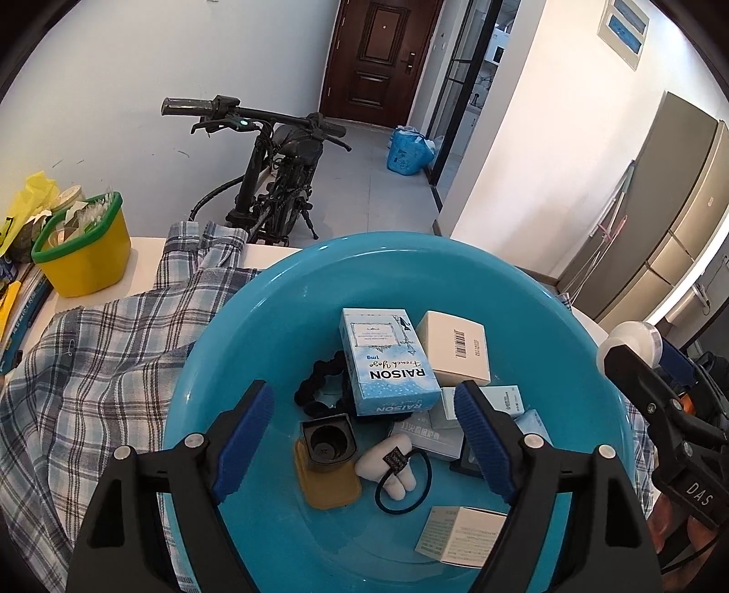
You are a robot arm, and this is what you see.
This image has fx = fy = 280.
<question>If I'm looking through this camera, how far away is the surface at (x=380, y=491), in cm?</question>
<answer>18.0 cm.</answer>
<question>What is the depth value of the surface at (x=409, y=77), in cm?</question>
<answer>267.0 cm.</answer>
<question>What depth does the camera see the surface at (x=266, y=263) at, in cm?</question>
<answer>31.3 cm.</answer>
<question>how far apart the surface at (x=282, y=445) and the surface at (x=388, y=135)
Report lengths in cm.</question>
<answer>370.3 cm.</answer>
